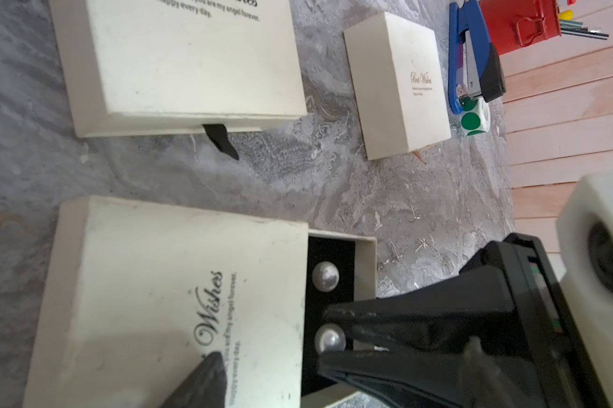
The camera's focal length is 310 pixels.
find the forward offset of the sticker roll at (x=473, y=121) from the fingertips along the approach axis
Spell it out. Answer: thirty-four centimetres
Q: lateral offset of the sticker roll at (x=473, y=121) from the end effector's fingertips. Spell it out. Answer: right seventeen centimetres
How big a vertical shift, in the gripper frame, aims the gripper at the stapler at (x=475, y=57)? Spell it out. Answer: up four centimetres
In the approach direction, what's the distance between the fingertips and the stapler at (x=475, y=57)? Spell it out. Answer: thirty-five centimetres
The stapler at (x=475, y=57) — left of the gripper or not? Answer: no
